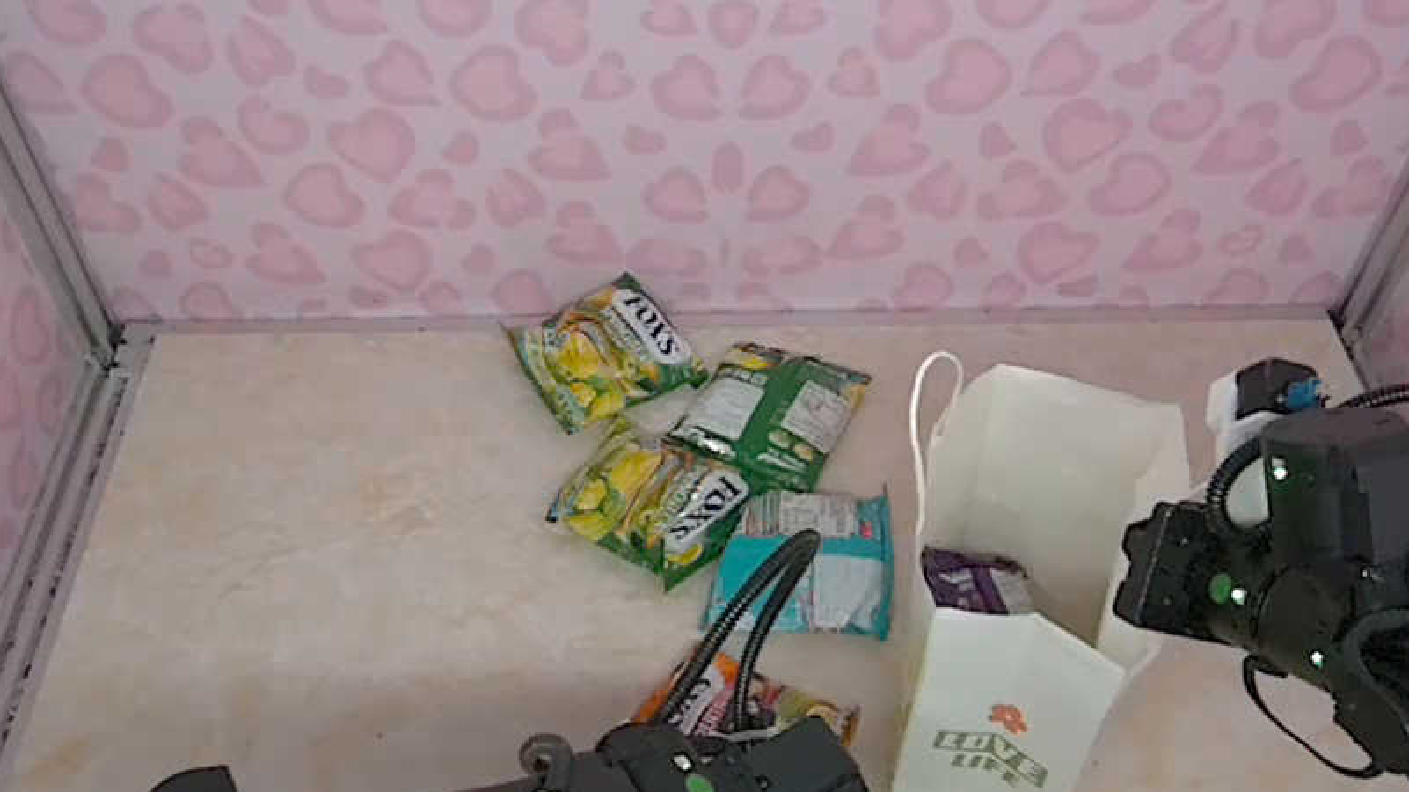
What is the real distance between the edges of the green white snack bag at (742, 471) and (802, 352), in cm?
12.6
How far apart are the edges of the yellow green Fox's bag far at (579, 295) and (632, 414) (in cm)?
12.8
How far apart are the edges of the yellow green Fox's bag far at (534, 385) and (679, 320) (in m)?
0.142
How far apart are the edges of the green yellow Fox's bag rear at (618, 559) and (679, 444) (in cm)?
10.7
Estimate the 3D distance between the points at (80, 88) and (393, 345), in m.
0.335
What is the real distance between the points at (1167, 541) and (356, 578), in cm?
63.4
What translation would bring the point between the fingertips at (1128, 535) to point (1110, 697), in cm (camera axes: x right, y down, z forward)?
-2.9, 8.4, -5.5
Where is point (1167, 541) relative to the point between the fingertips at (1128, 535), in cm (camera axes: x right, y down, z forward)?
-1.9, -0.6, -10.7
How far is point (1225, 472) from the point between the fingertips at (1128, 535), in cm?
13.8
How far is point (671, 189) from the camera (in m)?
1.158
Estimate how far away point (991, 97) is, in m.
1.088
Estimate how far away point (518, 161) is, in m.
1.133
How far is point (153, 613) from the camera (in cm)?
103.3
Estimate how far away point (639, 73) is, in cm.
106.9
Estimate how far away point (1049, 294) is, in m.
1.253
